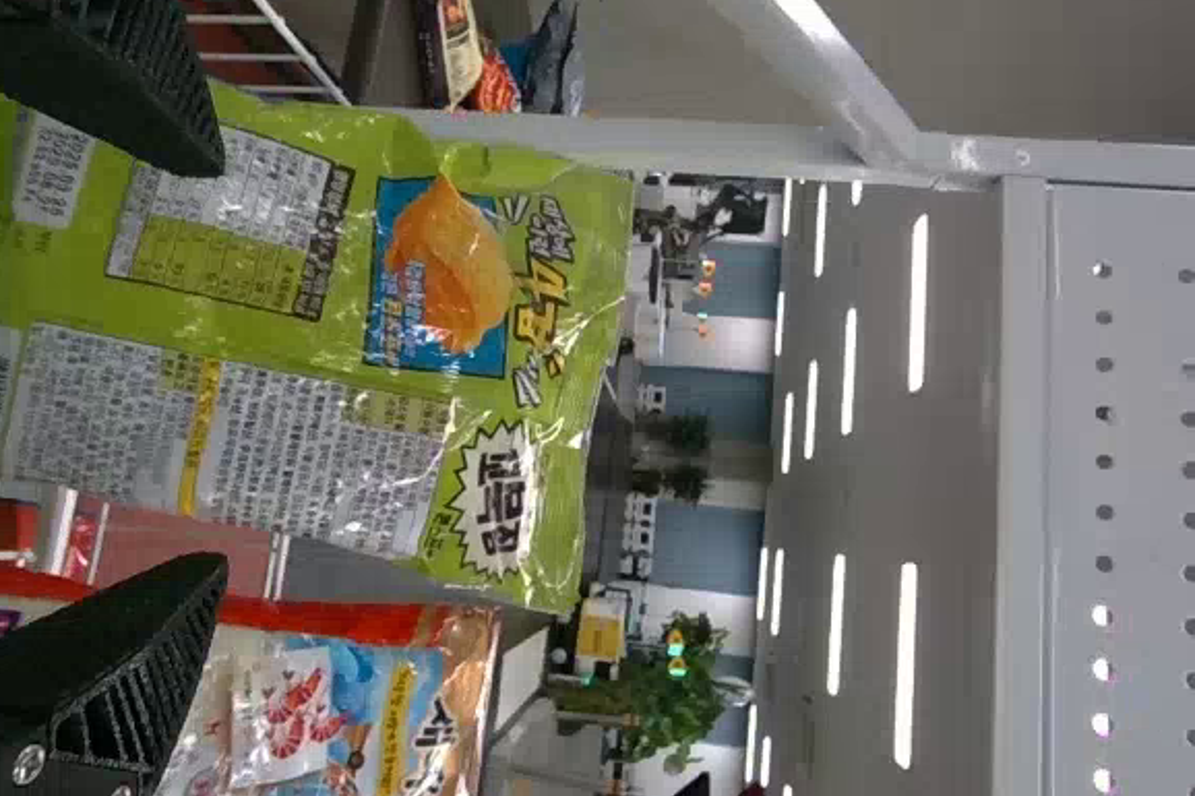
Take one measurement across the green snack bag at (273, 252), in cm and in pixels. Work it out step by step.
True size ≈ 12.6 cm
Opposite edges: (229, 521), (298, 107)
Apparent size = sqrt((298 - 229)^2 + (521 - 107)^2) = 420 px
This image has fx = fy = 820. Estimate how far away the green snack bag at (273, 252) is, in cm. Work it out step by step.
Depth = focal length * true size / apparent size = 820 * 12.6 / 420 = 24.6 cm
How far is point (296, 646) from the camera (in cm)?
24.1
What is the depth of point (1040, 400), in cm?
26.5
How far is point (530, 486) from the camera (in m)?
0.267
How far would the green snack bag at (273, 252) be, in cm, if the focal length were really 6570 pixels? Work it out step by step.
Depth = focal length * true size / apparent size = 6570 * 12.6 / 420 = 197.1 cm
